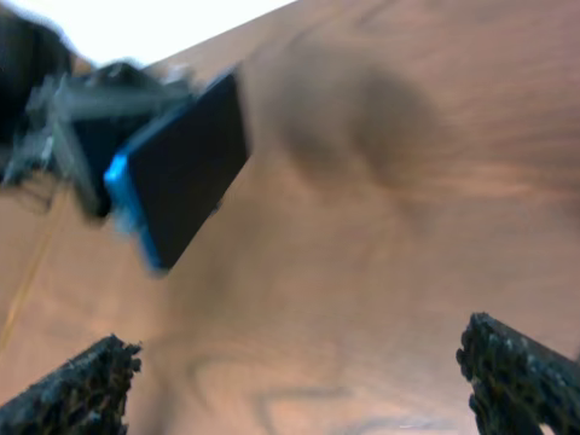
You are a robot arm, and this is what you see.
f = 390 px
<question>How far is the surface at [198, 74] from me, looking through this camera?</question>
<answer>approx. 70.6 centimeters</answer>
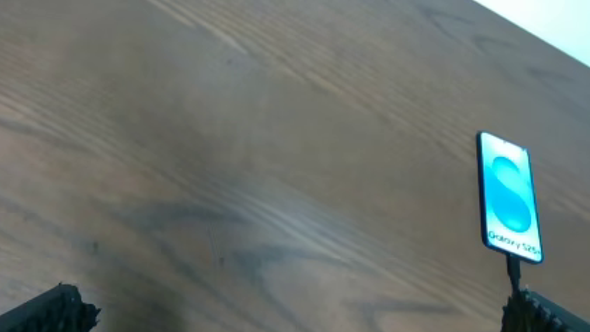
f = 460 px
<question>How far is the surface at [387, 39] from me, looking through this camera?</question>
<answer>approx. 58.9 centimeters</answer>
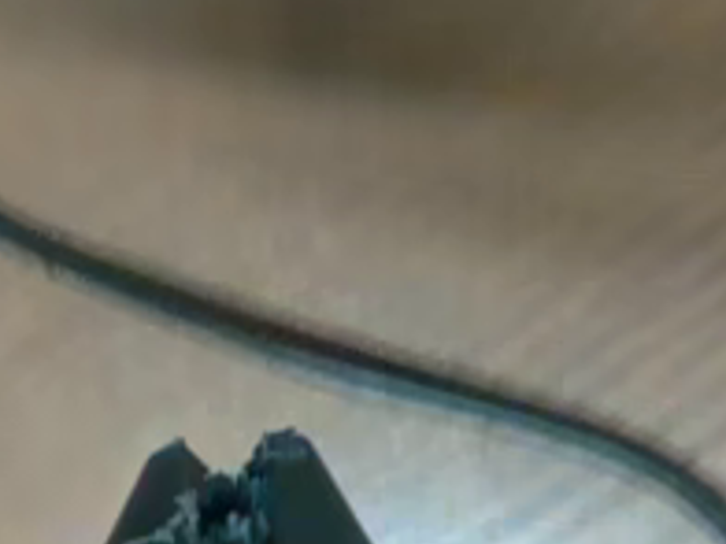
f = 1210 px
<question>How far is the surface at [279, 320] from me, looking through this camera?</question>
<answer>approx. 21.4 centimeters</answer>
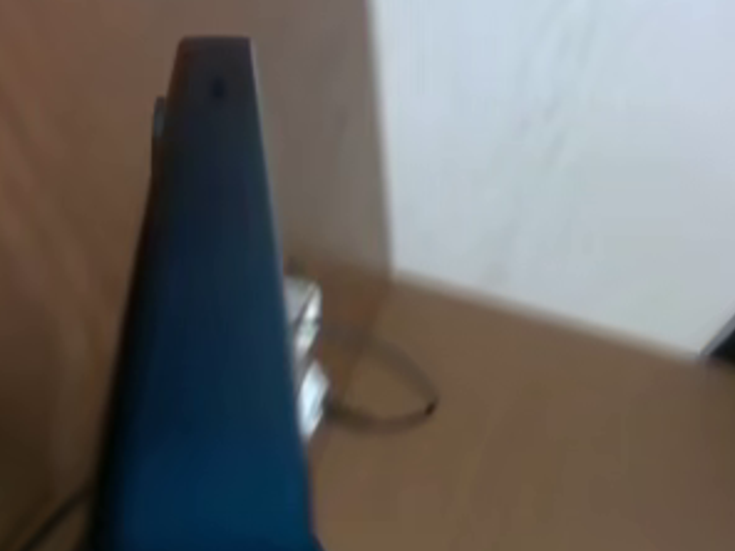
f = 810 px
<question>How far is the surface at [617, 135] from me, looking through this camera?</question>
<answer>approx. 66.3 centimeters</answer>
